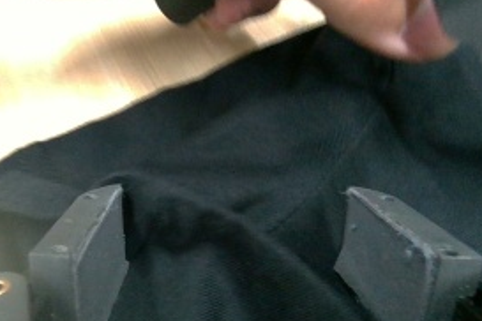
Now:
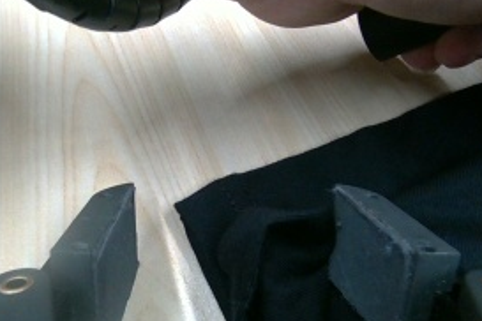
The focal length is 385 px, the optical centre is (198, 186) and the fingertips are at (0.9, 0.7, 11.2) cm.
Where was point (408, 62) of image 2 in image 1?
[211, 23]
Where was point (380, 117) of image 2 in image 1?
[188, 77]
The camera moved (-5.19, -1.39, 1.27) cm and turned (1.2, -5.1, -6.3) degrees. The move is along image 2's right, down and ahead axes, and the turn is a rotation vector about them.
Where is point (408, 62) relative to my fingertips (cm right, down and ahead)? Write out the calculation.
Match in image 1: (211, 23)
Lens distortion: small
Corrected for the turn = (211, 23) rotated by (-1.2, 5.1, 6.3) degrees = (263, 35)
Disparity in x = 263 - 408 = -145 px
Pixels from centre = 263 - 198 = 65 px
Depth = (focal length * move right - pixels from centre * move ahead) / disparity = (385 * (-5.19) - 65 * 1.27) / (-145) = (-1998.15 - 82.55) / (-145) = -2080.7 / (-145) = 14.3 cm
Right of the camera = (x - centre x) * depth / focal length = (408 - 198) * 14.3 / 385 = 7.8 cm
Down from the camera = (y - centre y) * depth / focal length = (62 - 186) * 14.3 / 385 = -4.6 cm
Offset = (right, down, depth) - fingertips = (7.8, -4.6, 14.3) - (0.9, 0.7, 11.2) = (6.9, -5.3, 3.1) cm
If I closed now, would that point be between the fingertips? no
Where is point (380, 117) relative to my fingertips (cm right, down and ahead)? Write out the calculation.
Match in image 1: (188, 77)
Lens distortion: small
Corrected for the turn = (188, 77) rotated by (-1.2, 5.1, 6.3) degrees = (234, 87)
Disparity in x = 234 - 380 = -146 px
Pixels from centre = 234 - 198 = 36 px
Depth = (focal length * move right - pixels from centre * move ahead) / disparity = (385 * (-5.19) - 36 * 1.27) / (-146) = (-1998.15 - 45.72) / (-146) = -2043.87 / (-146) = 14.0 cm
Right of the camera = (x - centre x) * depth / focal length = (380 - 198) * 14.0 / 385 = 6.6 cm
Down from the camera = (y - centre y) * depth / focal length = (117 - 186) * 14.0 / 385 = -2.5 cm
Offset = (right, down, depth) - fingertips = (6.6, -2.5, 14.0) - (0.9, 0.7, 11.2) = (5.7, -3.2, 2.8) cm
If I closed now, would that point be between the fingertips? no
